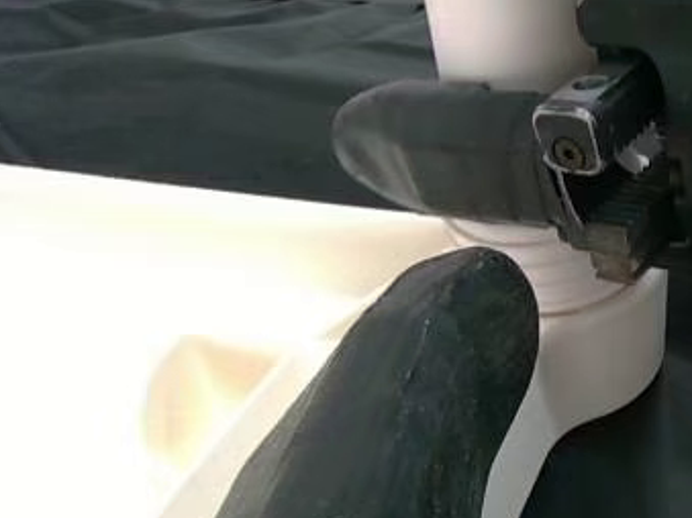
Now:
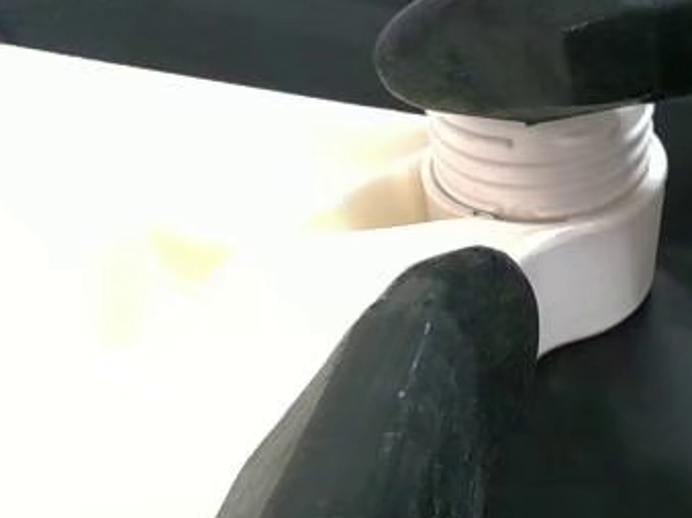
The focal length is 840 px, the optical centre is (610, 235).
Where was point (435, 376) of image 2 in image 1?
on the gripper
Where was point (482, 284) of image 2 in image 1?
on the gripper
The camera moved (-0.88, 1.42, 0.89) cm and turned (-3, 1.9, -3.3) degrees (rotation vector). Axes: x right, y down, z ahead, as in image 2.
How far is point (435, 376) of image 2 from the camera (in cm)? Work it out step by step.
Match in image 1: it moves with the camera, so can't triangulate
Estimated depth ~ 6.8 cm
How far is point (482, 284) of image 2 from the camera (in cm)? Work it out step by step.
Match in image 1: it moves with the camera, so can't triangulate
Estimated depth ~ 8.8 cm
